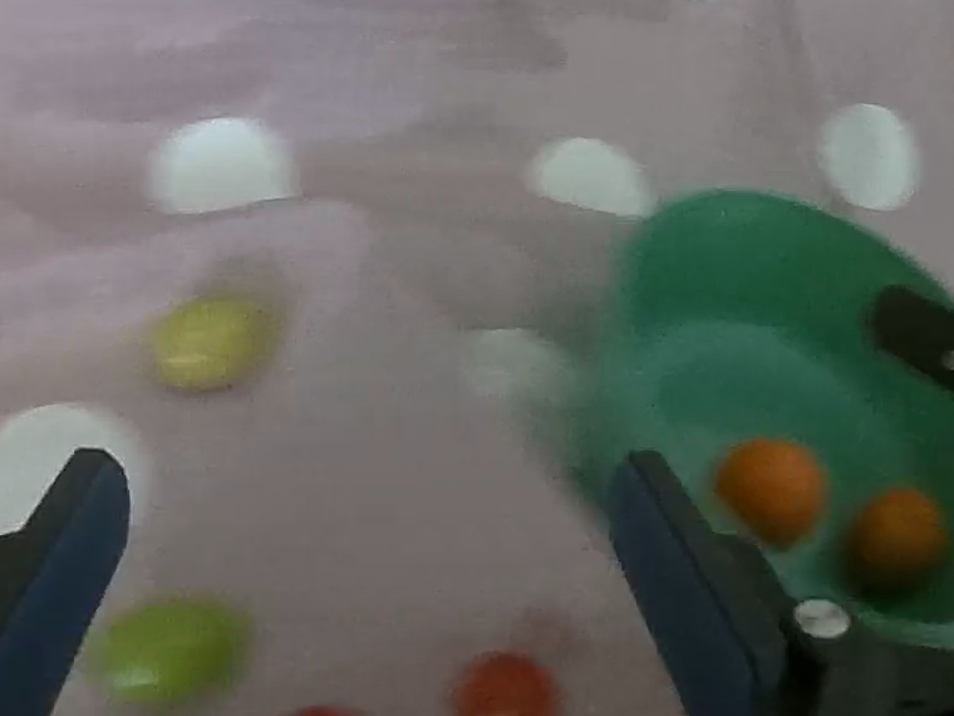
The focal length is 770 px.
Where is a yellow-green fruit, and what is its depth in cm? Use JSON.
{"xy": [211, 343], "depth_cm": 28.0}
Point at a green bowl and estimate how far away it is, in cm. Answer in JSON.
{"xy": [741, 298], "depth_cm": 32.8}
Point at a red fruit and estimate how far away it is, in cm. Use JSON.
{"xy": [503, 701], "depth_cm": 19.8}
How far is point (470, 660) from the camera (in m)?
0.223
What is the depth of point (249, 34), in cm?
34.7
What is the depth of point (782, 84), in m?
0.441
